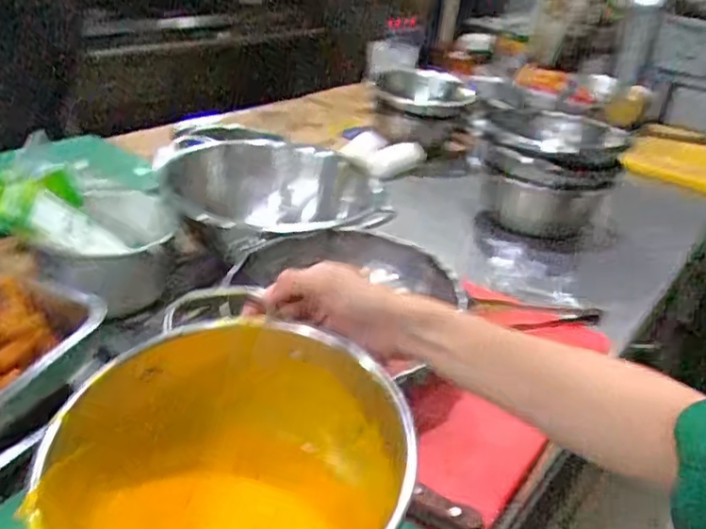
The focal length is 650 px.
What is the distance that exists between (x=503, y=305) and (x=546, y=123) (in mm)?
582

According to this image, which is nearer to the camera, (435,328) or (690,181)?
(435,328)

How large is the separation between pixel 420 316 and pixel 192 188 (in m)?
0.651

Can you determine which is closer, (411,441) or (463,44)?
(411,441)

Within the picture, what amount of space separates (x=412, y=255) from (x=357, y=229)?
91 millimetres

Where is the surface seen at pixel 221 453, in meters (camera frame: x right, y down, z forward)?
(-0.102, 0.147, 0.503)

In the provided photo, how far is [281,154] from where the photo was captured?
110.7 centimetres

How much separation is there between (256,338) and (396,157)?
3.380 feet

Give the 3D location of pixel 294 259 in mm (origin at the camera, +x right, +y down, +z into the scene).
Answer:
(-79, -6, 874)

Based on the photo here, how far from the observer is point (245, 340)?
0.496m

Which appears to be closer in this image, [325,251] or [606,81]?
[325,251]

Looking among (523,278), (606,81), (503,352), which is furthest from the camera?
(606,81)

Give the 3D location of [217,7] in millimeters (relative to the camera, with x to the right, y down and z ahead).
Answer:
(-532, -1009, 2534)

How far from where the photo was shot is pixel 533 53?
7.644 ft

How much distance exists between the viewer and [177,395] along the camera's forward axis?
49.4 cm

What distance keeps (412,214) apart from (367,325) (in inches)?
30.76

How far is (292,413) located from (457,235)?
784mm

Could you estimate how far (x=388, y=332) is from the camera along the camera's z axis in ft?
1.508

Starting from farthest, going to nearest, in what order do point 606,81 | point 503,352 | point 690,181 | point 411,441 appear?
point 606,81, point 690,181, point 503,352, point 411,441

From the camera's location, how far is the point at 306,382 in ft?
1.660

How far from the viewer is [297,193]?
1.064m

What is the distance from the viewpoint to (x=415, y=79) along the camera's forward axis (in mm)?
1626

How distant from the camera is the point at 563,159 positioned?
113.6 centimetres
